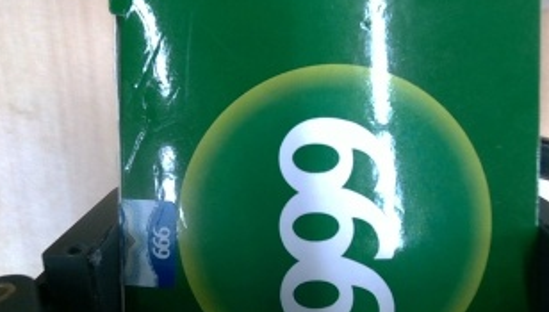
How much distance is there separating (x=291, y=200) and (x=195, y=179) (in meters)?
0.018

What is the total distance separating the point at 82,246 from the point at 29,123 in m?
0.178

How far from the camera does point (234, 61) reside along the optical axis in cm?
6.9

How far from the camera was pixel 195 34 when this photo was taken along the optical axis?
6.9cm

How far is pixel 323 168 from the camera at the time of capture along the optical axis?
2.73 inches

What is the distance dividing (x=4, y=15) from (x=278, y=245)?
22.0 cm

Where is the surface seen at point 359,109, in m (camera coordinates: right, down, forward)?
(0.015, -0.008, 0.069)

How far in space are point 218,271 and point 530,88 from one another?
66 millimetres

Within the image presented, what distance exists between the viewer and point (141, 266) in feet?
0.235

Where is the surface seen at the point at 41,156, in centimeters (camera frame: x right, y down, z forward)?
(-12.5, 0.0, 21.1)

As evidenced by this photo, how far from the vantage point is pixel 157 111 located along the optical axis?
7.0 cm

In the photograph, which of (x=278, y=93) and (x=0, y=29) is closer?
(x=278, y=93)

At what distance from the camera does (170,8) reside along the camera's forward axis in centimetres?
6.9

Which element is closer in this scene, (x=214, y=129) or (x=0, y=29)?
(x=214, y=129)

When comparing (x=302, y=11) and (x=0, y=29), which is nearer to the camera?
(x=302, y=11)

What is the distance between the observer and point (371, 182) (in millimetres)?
69

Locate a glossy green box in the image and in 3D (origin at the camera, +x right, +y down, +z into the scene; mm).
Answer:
(335, 184), at (11, 5, 69)

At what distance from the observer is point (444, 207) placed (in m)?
0.070
